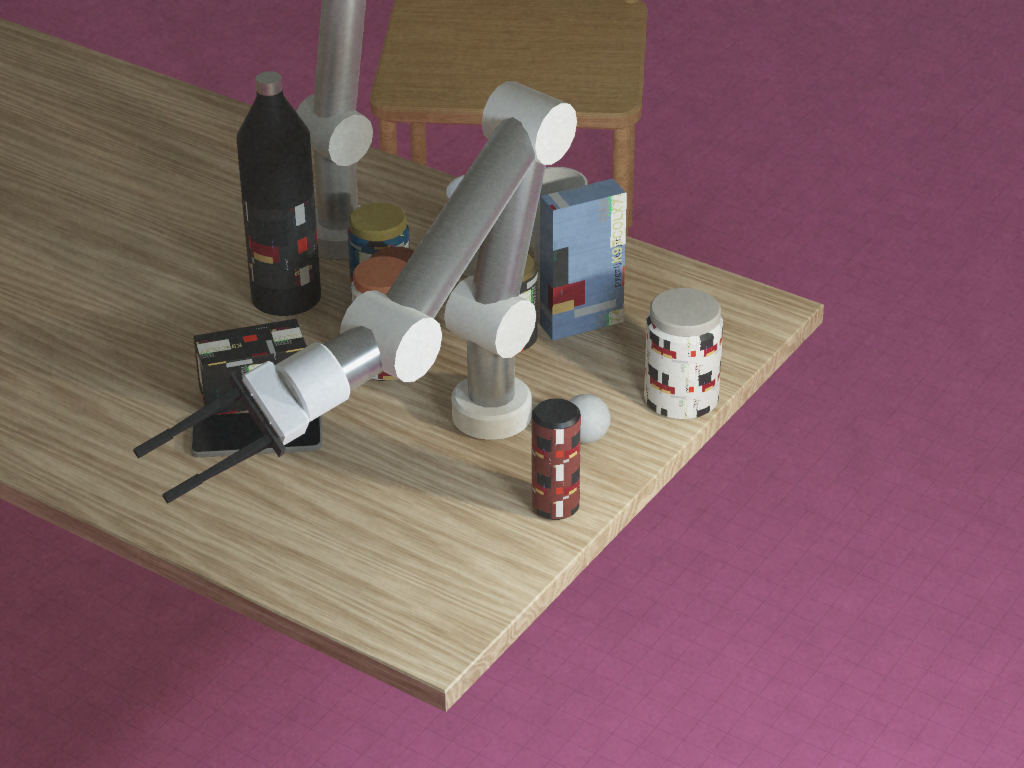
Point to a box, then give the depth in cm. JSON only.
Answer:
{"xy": [582, 258], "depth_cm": 271.4}

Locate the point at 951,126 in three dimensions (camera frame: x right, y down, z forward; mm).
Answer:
(868, -509, 4477)

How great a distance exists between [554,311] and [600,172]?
164.1 centimetres

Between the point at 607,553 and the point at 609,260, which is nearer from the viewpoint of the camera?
the point at 609,260

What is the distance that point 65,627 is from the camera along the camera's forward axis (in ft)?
10.93

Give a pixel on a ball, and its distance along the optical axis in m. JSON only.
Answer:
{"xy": [592, 417], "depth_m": 2.568}

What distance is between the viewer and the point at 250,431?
2614mm

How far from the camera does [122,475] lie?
256.4 centimetres

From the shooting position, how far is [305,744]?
3.14 m

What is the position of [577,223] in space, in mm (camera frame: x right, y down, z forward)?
(77, -190, 2681)

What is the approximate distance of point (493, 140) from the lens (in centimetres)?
242.5

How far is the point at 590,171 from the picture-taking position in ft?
14.27

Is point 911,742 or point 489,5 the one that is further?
point 489,5

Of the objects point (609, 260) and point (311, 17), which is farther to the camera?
point (311, 17)

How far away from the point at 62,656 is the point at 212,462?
825mm

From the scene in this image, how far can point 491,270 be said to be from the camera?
2.51 meters

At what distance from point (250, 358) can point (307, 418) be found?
1.311ft

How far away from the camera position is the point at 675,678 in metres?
3.24

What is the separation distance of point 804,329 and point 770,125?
1.75 metres
